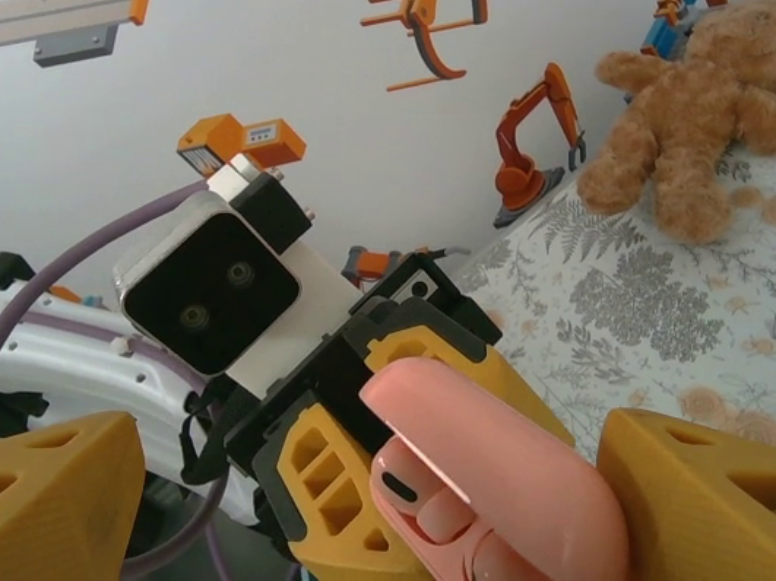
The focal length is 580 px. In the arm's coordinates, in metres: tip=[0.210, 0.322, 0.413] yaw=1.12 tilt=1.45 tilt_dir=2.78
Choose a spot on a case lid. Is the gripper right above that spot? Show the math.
Case lid: at (497, 464)
Spot straight below the gripper: (445, 500)
Gap right in the picture ≈ 0.017 m
Gap up in the picture ≈ -0.007 m (measured in the arm's xy plane; from this camera angle, the point appears above the landing spot)
Picture right, in the arm's axes = (cos(yaw), sin(yaw)) = (cos(1.12), sin(1.12)) = (0.436, 0.900)
Picture up, in the arm's axes = (-sin(yaw), cos(yaw)) = (-0.900, 0.436)
Move = gap right × picture right + gap up × picture up = 0.017 × (0.436, 0.900) + (-0.007) × (-0.900, 0.436) = (0.014, 0.012) m
Target = tip + move = (0.210, 0.322) + (0.014, 0.012) = (0.224, 0.334) m
Length of the move = √(0.014² + 0.012²) = 0.018 m
Lined up (within 0.02 m)? 0.018 < 0.02, so yes
